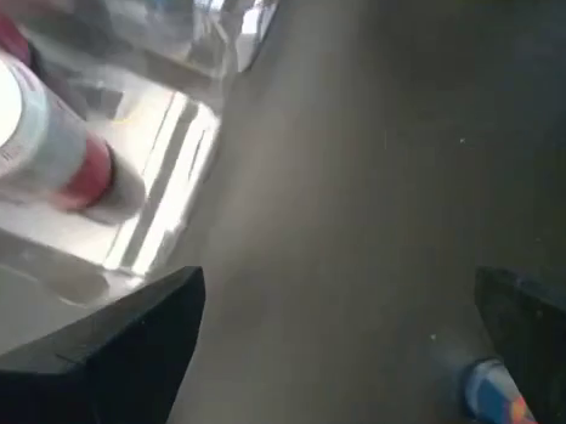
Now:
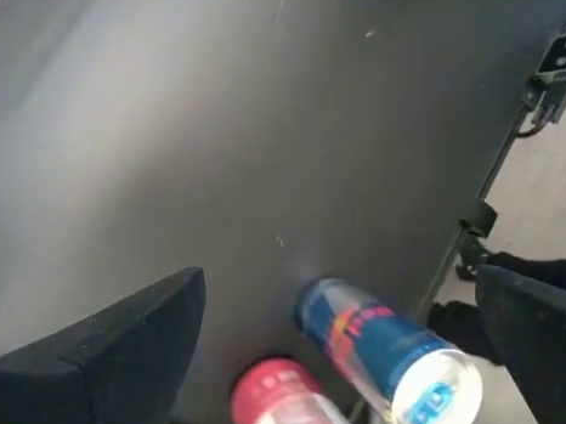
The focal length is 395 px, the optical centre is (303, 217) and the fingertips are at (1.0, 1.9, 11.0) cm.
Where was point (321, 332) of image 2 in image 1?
[497, 419]
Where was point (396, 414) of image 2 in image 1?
out of view
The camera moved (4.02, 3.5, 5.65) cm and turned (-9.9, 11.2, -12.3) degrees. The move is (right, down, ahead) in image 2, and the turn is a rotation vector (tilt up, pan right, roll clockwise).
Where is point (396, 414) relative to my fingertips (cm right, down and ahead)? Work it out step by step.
Same point in image 1: out of view, so can't triangulate
Estimated depth ≈ 17.9 cm
Right of the camera = (x − centre x) × depth ÷ focal length = (396 − 303) × 17.9 ÷ 395 = 4.2 cm
Down from the camera = (y − centre y) × depth ÷ focal length = (414 − 217) × 17.9 ÷ 395 = 8.9 cm
From the fingertips = (right, down, depth) − fingertips = (4.2, 8.9, 17.9) − (1.0, 1.9, 11.0) = (3.2, 7.0, 6.9) cm
If I closed now, would that point be between the fingertips? no
